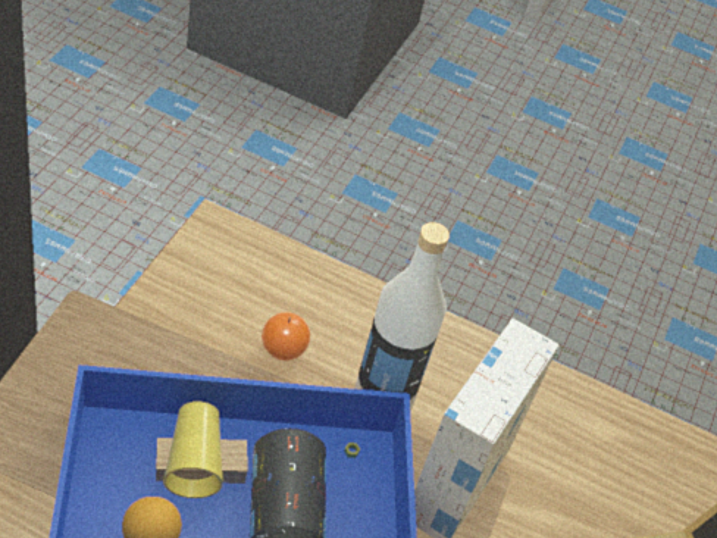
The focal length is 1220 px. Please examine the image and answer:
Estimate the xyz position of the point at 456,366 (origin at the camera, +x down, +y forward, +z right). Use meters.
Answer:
(0.125, 1.553, 0.125)

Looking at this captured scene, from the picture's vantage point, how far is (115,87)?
9.300 feet

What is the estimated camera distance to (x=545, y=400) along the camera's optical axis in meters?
1.542

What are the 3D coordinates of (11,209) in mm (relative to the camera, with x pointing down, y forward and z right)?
(-89, 1819, -521)

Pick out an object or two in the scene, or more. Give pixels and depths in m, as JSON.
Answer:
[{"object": "jar", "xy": [288, 503], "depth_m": 1.283}, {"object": "bottle", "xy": [407, 321], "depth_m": 1.334}, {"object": "box", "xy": [479, 429], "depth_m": 1.228}, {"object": "cup", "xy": [196, 452], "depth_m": 1.327}]

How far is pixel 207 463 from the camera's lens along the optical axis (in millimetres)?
1322

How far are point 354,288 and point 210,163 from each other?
46.71 inches

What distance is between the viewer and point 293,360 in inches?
59.68

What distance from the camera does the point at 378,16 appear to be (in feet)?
9.036

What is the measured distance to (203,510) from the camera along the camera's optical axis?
1.353 m

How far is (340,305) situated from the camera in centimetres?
158.9

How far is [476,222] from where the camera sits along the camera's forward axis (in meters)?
2.740
